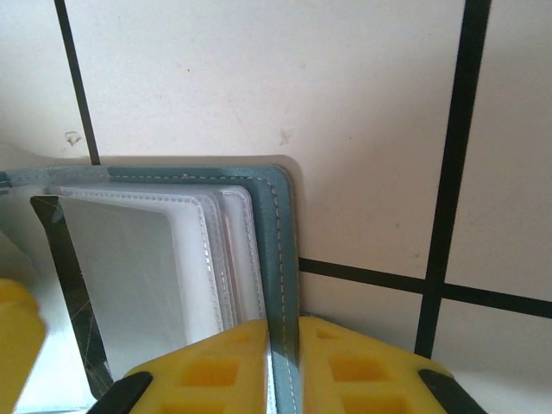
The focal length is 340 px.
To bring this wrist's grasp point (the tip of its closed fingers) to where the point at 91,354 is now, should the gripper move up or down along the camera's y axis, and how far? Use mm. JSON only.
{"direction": "down", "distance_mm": 19}

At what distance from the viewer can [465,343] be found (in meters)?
0.078

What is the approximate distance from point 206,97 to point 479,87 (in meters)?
0.058

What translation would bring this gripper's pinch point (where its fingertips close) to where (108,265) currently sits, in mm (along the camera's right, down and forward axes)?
(-56, -17, 16)

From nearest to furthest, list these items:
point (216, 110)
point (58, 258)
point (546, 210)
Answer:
point (546, 210) → point (216, 110) → point (58, 258)

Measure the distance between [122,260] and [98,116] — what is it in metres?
0.044

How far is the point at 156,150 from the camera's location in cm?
9.5

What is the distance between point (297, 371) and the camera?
98 millimetres

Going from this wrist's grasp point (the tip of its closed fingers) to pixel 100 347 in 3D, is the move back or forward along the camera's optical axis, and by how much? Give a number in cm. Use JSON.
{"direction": "forward", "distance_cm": 3.0}

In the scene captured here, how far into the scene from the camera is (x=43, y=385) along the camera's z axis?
144 mm

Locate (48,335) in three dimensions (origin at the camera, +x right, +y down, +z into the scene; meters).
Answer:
(-0.089, 0.049, 0.132)

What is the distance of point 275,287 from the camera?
90 mm

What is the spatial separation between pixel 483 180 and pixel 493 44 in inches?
0.94

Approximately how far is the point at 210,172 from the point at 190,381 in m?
0.048

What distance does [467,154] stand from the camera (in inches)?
2.54

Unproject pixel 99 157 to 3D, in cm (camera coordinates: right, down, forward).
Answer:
(-5.4, -1.6, 10.5)

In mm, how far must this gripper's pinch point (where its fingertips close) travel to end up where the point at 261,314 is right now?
8

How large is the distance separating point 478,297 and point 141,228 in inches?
3.38

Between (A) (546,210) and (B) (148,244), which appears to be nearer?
(A) (546,210)

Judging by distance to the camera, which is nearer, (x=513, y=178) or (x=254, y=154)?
(x=513, y=178)

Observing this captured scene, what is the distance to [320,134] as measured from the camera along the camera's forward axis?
0.245 feet

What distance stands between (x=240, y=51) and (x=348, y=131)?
3.0 cm

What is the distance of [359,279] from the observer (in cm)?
8.3

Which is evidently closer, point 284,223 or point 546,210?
point 546,210

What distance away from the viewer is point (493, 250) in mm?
68

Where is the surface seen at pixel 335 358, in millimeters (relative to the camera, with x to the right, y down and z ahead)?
(12, 30, 69)

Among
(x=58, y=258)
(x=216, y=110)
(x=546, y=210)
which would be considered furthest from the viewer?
(x=58, y=258)
